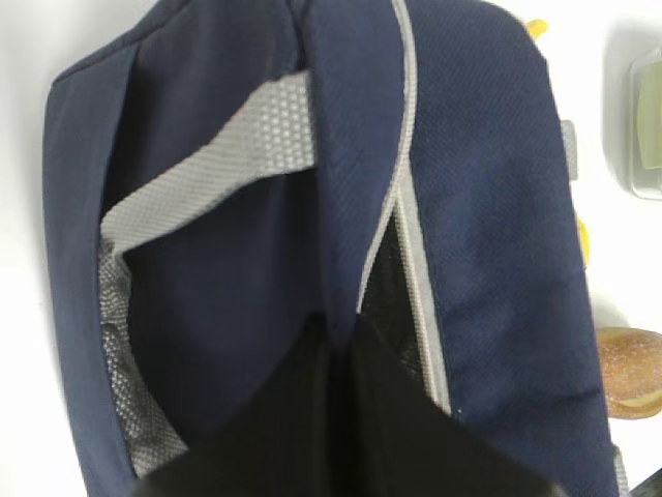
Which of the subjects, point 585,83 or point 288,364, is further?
point 585,83

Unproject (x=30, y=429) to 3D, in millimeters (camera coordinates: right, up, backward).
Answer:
(-168, -111, -287)

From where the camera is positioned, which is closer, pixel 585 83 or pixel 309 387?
pixel 309 387

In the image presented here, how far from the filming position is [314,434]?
0.07 m

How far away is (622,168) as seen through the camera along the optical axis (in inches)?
17.88

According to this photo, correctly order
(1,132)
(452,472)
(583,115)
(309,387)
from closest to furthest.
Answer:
(452,472)
(309,387)
(1,132)
(583,115)

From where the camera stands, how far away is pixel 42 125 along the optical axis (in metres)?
0.29

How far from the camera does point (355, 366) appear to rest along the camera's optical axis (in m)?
0.09

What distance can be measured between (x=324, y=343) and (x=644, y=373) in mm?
384

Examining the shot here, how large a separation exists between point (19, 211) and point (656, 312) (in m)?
0.51

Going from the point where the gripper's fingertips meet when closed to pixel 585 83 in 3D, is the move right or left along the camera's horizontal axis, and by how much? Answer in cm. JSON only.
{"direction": "right", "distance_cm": 21.5}

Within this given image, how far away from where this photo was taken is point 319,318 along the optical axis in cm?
11.4

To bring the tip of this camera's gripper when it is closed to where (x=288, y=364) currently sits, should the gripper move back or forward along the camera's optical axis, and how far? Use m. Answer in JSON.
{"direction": "back", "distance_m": 0.029}

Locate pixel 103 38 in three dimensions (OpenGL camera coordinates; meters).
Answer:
(-0.134, 0.113, -0.302)

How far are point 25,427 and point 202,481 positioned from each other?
0.29 meters

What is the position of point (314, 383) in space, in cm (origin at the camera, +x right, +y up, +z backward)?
(-0.3, -2.5, -8.5)

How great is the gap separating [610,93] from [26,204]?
45.7 centimetres

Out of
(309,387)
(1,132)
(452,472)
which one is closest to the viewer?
(452,472)

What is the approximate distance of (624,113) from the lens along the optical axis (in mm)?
455

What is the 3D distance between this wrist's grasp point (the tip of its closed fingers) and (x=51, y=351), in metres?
0.24

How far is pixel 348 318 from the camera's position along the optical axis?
4.26 inches

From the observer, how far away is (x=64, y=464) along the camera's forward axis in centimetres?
29.3

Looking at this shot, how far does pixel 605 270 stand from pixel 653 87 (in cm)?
16.4

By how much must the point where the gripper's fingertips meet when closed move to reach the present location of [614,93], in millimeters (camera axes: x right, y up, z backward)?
(247, 152, -330)

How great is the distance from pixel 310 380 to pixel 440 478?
0.03 meters

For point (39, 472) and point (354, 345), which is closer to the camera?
point (354, 345)

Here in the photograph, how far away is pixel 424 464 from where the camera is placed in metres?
0.06
